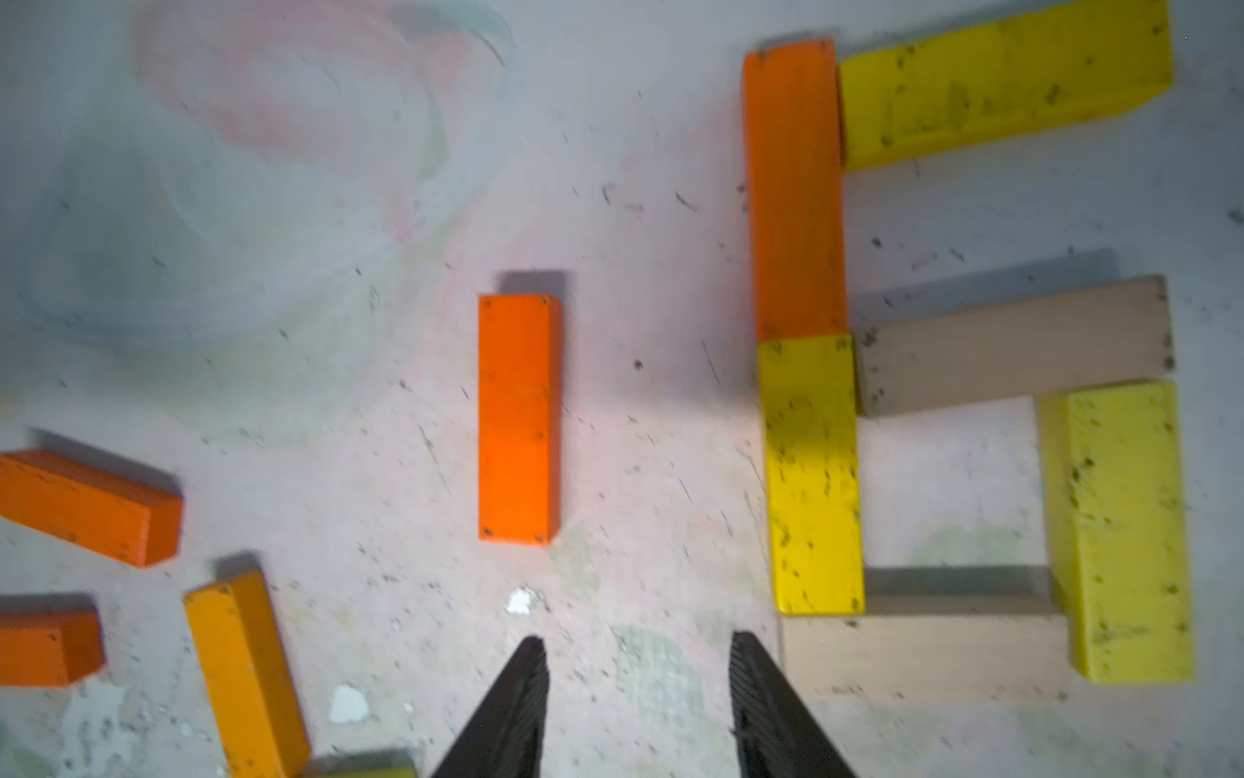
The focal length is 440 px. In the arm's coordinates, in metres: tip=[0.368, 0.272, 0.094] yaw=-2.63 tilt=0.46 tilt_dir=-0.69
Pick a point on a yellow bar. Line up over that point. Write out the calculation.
Yellow bar: at (805, 365)
Going straight down, the gripper lands at: (665, 531)
Error right in the image ≈ 0.048 m
Error up in the image ≈ 0.060 m
Image right, in the arm's axes = (cos(yaw), sin(yaw)) = (cos(-2.63), sin(-2.63)) = (-0.872, -0.490)
Image up, in the arm's axes = (-sin(yaw), cos(yaw)) = (0.490, -0.872)
Move = error right × image right + error up × image up = 0.048 × (-0.872, -0.490) + 0.060 × (0.490, -0.872) = (-0.012, -0.076) m
Goal = tip + move = (0.368, 0.272) + (-0.012, -0.076) = (0.356, 0.196) m
Length of the move = √((-0.012)² + (-0.076)²) = 0.077 m
Already lined up (within 0.02 m)? 0.077 ≥ 0.02, so no
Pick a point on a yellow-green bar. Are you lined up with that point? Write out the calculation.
Yellow-green bar: at (1116, 528)
Going straight down, the gripper lands at: (665, 531)
Error right in the image ≈ 0.144 m
Error up in the image ≈ 0.013 m
Image right, in the arm's axes = (cos(yaw), sin(yaw)) = (cos(-2.63), sin(-2.63)) = (-0.872, -0.490)
Image up, in the arm's axes = (-sin(yaw), cos(yaw)) = (0.490, -0.872)
Move = error right × image right + error up × image up = 0.144 × (-0.872, -0.490) + 0.013 × (0.490, -0.872) = (-0.119, -0.082) m
Goal = tip + move = (0.368, 0.272) + (-0.119, -0.082) = (0.249, 0.190) m
Length of the move = √((-0.119)² + (-0.082)²) = 0.145 m
Lined up (within 0.02 m)? 0.145 ≥ 0.02, so no
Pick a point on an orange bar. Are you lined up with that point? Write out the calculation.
Orange bar: at (520, 319)
Going straight down, the gripper lands at: (665, 531)
Error right in the image ≈ -0.054 m
Error up in the image ≈ 0.076 m
Image right, in the arm's axes = (cos(yaw), sin(yaw)) = (cos(-2.63), sin(-2.63)) = (-0.872, -0.490)
Image up, in the arm's axes = (-sin(yaw), cos(yaw)) = (0.490, -0.872)
Move = error right × image right + error up × image up = -0.054 × (-0.872, -0.490) + 0.076 × (0.490, -0.872) = (0.084, -0.040) m
Goal = tip + move = (0.368, 0.272) + (0.084, -0.040) = (0.452, 0.232) m
Length of the move = √(0.084² + (-0.040)²) = 0.093 m
Lined up (within 0.02 m)? 0.093 ≥ 0.02, so no
